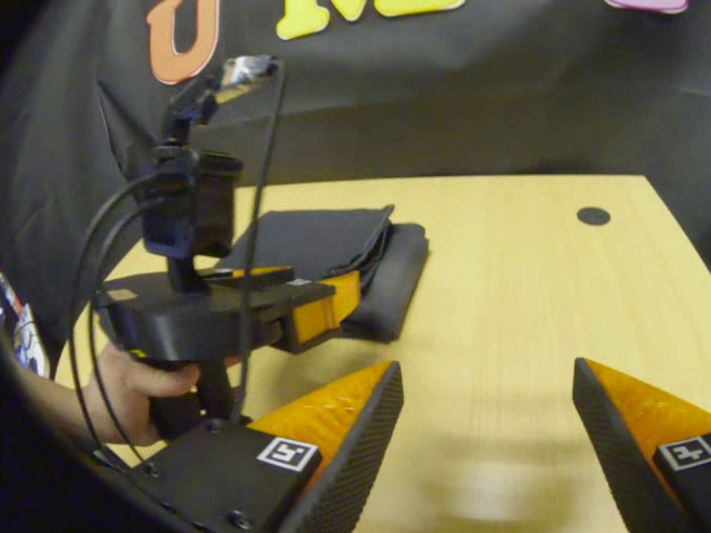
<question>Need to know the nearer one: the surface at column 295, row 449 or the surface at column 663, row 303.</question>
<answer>The surface at column 295, row 449.</answer>
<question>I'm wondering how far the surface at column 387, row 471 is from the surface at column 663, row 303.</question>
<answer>37.6 cm.</answer>
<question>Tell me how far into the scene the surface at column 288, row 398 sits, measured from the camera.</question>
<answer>37.8 cm.</answer>
